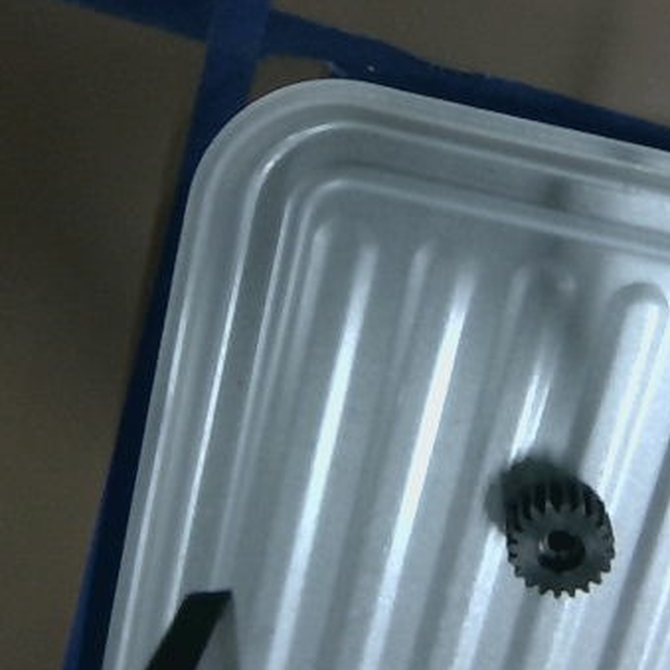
Input: Hey, is the hand aimed at the small black toothed bearing gear at (560, 542) to within about 3.3 cm? Answer yes or no.
Output: yes
